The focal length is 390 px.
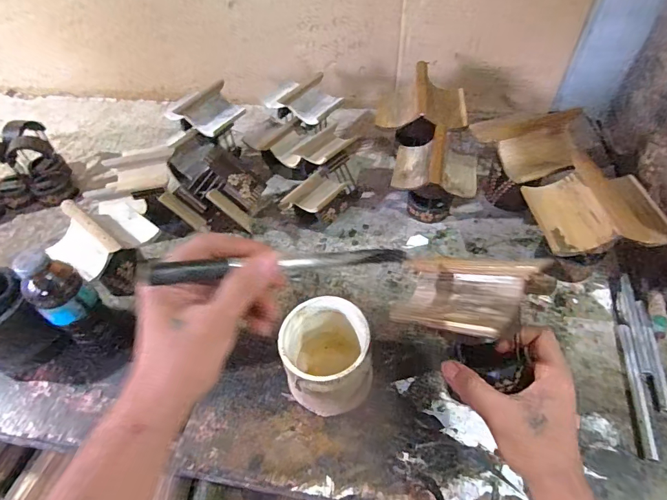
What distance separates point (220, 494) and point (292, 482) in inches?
18.06

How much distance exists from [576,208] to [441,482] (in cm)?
36.9

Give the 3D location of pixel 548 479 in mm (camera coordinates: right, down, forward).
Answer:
(161, 172, 296)

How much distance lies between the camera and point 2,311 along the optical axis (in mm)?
470

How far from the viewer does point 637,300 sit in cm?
53.0

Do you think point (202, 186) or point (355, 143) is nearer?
point (202, 186)

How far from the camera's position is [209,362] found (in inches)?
10.97

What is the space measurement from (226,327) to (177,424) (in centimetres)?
7.7

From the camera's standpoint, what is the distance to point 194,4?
77.5 cm

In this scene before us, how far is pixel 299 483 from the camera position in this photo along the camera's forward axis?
0.427 metres

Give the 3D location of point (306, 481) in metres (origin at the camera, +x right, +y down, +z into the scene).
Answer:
(-0.029, 0.252, 0.429)

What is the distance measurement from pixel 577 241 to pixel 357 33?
56.2 centimetres

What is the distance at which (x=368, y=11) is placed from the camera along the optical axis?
0.738 metres

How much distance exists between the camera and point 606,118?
0.759 meters

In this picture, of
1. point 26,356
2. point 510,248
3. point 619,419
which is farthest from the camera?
point 510,248

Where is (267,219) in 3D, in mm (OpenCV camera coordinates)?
(-114, -52, 683)

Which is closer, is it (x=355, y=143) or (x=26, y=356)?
(x=26, y=356)

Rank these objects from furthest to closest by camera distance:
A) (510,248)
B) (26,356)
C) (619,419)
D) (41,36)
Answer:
(41,36)
(510,248)
(26,356)
(619,419)

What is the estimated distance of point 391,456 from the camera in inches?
17.36

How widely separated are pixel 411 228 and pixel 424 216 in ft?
0.098

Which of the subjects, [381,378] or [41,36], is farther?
[41,36]

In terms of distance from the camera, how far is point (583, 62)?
0.746 metres

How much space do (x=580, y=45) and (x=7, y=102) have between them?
50.25 inches
